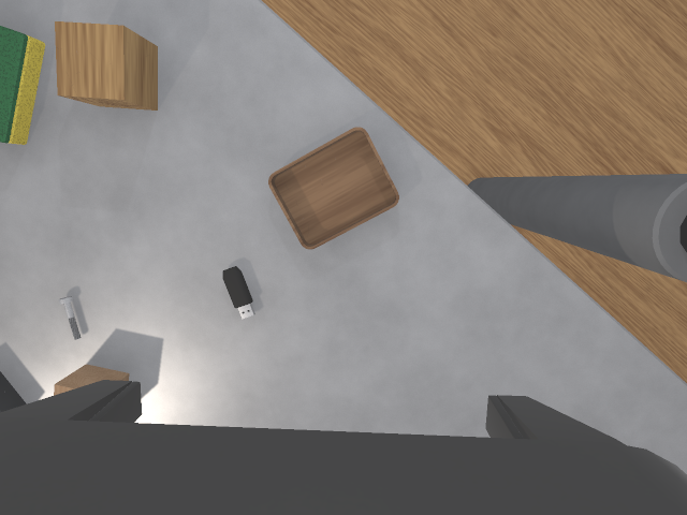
The tray at column 334, row 188 lies at roughly 38 centimetres from the camera.
The surface at column 6, row 405 lies at roughly 42 centimetres from the camera.
The bolt at column 71, row 315 lies at roughly 41 centimetres from the camera.
The plug at column 238, row 291 lies at roughly 40 centimetres from the camera.
The block at column 105, row 65 lies at roughly 33 centimetres from the camera.
The surface at column 215, row 177 lies at roughly 39 centimetres from the camera.
The range from the camera to the surface at column 180, row 290 is 41 centimetres.
